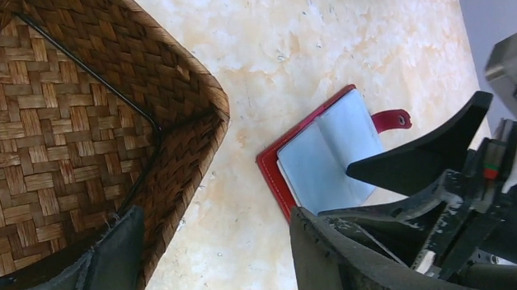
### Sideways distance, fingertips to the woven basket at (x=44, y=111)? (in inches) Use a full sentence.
Centering the tool tip on the woven basket at (x=44, y=111) calls for a sideways translation of 3.7 in to the left.

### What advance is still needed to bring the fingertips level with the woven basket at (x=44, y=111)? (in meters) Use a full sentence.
Along where the gripper points, the separation between its tips and the woven basket at (x=44, y=111) is 0.067 m.

